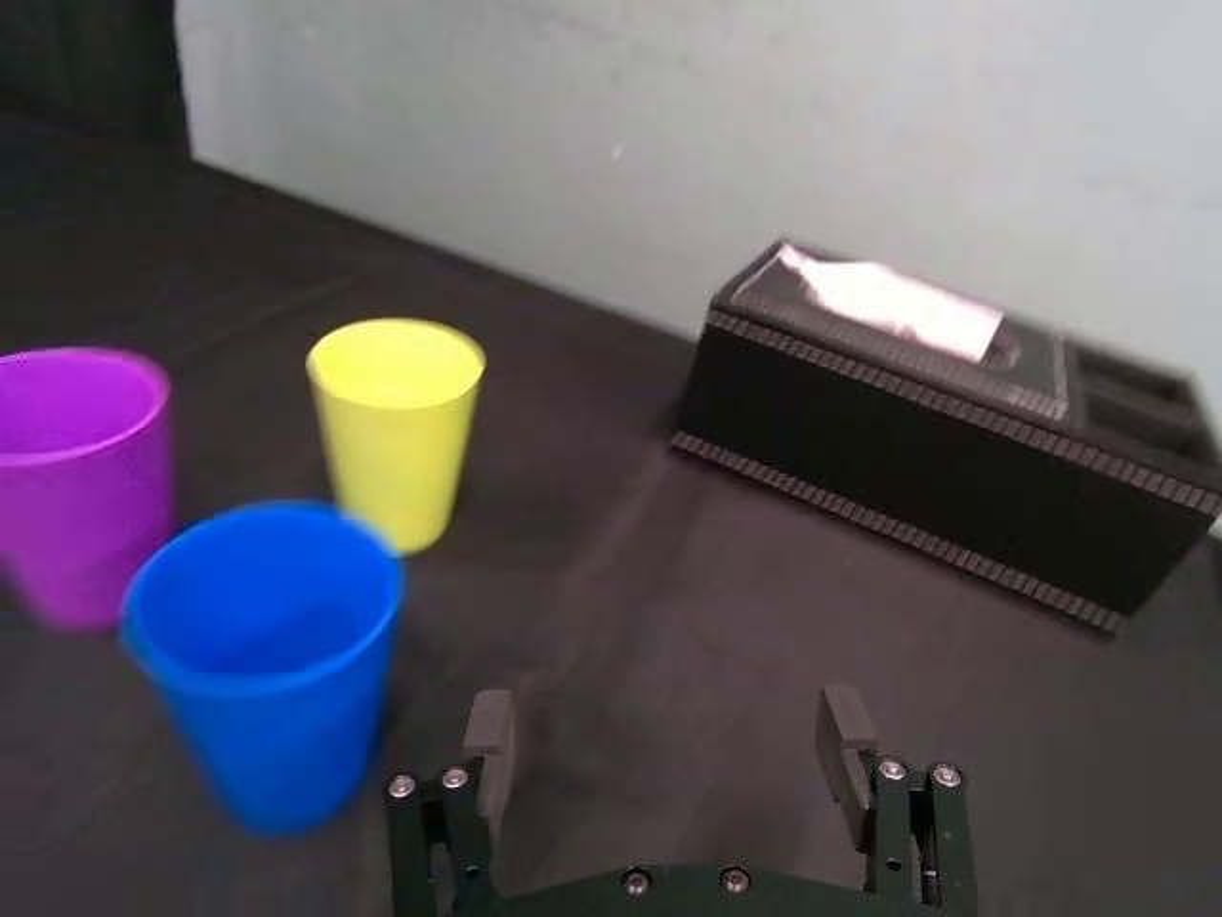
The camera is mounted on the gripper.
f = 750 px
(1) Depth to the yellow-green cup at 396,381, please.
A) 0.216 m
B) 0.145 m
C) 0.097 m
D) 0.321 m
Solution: D
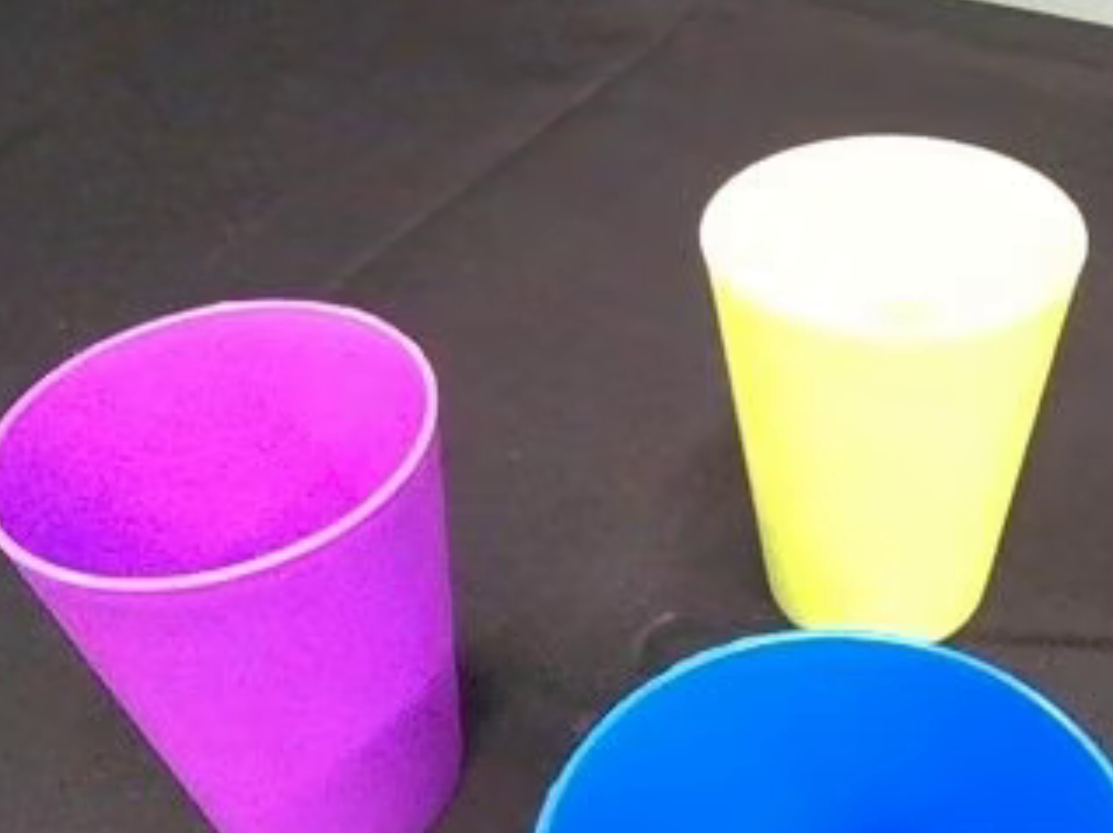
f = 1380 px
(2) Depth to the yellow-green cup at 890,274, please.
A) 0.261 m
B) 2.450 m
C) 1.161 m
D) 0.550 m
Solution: A
